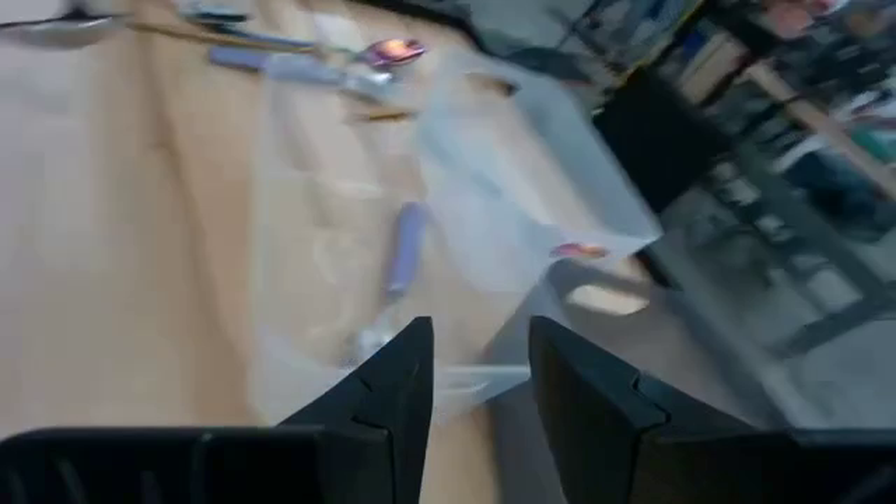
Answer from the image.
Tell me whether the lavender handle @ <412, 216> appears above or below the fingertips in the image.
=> above
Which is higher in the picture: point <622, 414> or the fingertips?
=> the fingertips
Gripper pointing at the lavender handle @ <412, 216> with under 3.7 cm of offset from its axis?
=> no
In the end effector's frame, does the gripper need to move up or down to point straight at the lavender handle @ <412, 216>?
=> down
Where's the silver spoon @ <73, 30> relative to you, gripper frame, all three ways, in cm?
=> left 26.1; up 9.0; forward 24.1
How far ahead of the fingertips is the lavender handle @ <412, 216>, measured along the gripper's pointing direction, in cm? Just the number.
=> 23.2
